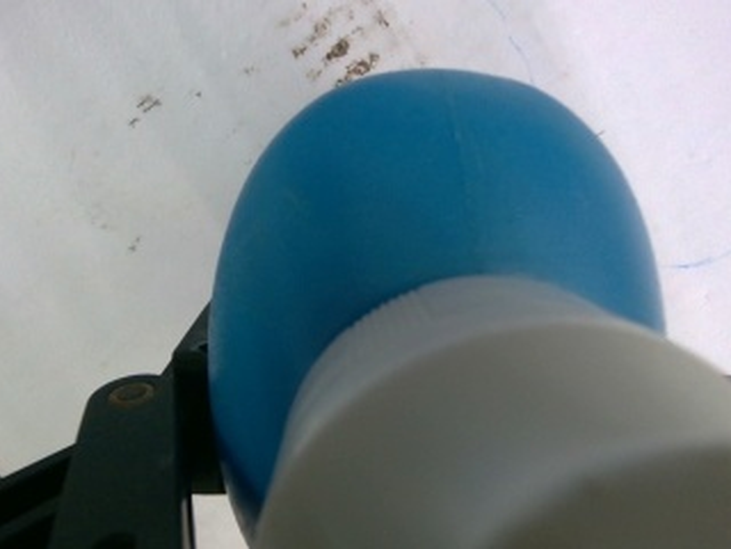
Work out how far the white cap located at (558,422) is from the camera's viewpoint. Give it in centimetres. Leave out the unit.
5.6
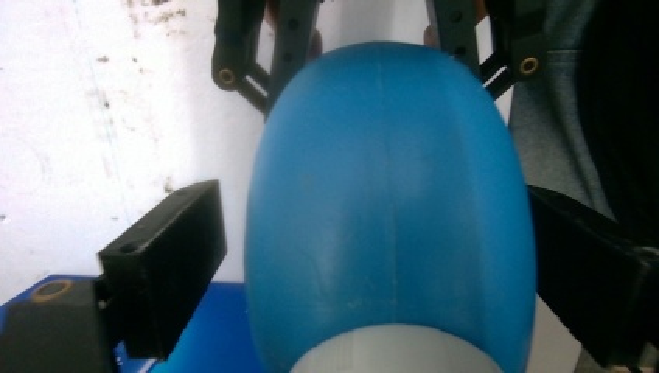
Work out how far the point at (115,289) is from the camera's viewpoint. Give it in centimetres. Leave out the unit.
6.5
